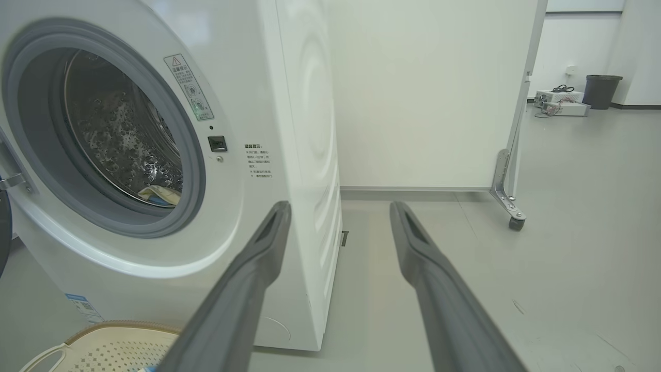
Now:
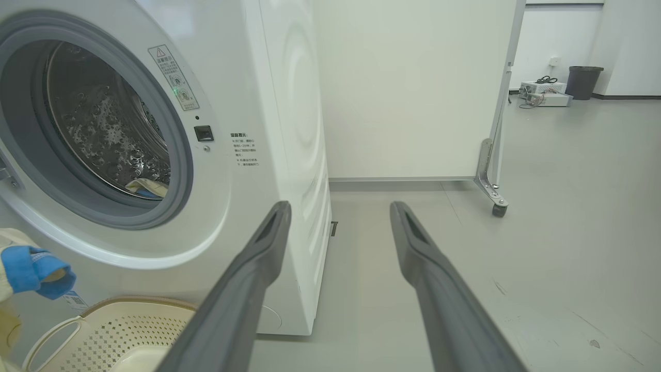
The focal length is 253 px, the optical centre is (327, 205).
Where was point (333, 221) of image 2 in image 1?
[344, 230]
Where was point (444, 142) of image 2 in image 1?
[459, 152]
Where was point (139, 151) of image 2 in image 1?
[153, 157]
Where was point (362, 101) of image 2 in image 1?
[375, 110]
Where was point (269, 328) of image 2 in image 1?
[276, 342]
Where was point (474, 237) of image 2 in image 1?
[490, 251]
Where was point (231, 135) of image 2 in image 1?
[245, 146]
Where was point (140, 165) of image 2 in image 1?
[154, 171]
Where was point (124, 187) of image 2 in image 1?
[136, 194]
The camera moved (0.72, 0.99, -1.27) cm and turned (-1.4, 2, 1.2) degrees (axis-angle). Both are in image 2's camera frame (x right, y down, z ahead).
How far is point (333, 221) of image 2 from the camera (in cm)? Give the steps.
In image 1: (344, 230)
Lens distortion: small
With the camera's turn undone = (344, 230) rotated by (1.4, -2, -1.2) degrees = (336, 223)
Disparity in x = 336 − 333 = 3 px, too small to triangulate
Depth by eye ≈ 94.8 cm
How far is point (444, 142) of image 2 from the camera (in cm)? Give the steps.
In image 1: (459, 152)
Lens distortion: small
With the camera's turn undone = (459, 152) rotated by (1.4, -2, -1.2) degrees = (447, 144)
Disparity in x = 447 − 444 = 3 px, too small to triangulate
Depth by eye ≈ 92.5 cm
